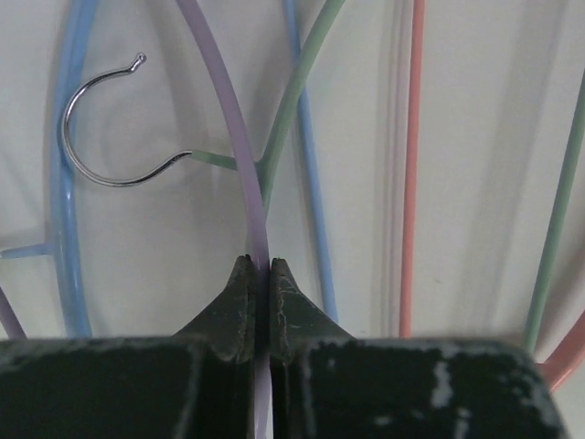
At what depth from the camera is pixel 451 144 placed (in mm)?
171

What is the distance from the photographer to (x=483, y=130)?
171 millimetres

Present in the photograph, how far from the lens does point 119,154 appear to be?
0.17 m

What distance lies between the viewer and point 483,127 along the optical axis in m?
0.17

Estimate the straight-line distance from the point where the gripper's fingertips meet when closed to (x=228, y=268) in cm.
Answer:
2.4

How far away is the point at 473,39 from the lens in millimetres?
173

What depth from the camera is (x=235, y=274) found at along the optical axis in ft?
0.40

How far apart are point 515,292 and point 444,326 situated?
0.107 ft

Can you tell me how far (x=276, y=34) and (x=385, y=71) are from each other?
5.0cm

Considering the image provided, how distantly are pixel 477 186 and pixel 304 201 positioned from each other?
73 millimetres

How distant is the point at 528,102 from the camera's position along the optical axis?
0.566ft

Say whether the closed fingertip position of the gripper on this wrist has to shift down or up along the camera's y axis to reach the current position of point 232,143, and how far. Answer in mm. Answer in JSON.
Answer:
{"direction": "up", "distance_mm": 50}

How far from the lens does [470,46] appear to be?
17.3 cm

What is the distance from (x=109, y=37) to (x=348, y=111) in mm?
110

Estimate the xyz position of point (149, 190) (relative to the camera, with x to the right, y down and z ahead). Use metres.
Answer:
(-0.062, -0.012, 0.166)

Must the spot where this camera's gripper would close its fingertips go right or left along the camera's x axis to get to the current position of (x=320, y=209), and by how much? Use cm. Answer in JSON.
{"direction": "right", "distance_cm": 2.2}

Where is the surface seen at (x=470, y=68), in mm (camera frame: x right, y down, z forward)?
(76, -65, 173)

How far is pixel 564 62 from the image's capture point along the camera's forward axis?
0.17 meters

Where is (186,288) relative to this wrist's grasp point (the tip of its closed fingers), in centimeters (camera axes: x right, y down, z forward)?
(-3.5, 1.1, 1.5)

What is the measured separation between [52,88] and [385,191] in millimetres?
152

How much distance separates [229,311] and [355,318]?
86 mm

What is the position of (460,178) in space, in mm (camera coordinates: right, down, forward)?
(71, -17, 170)
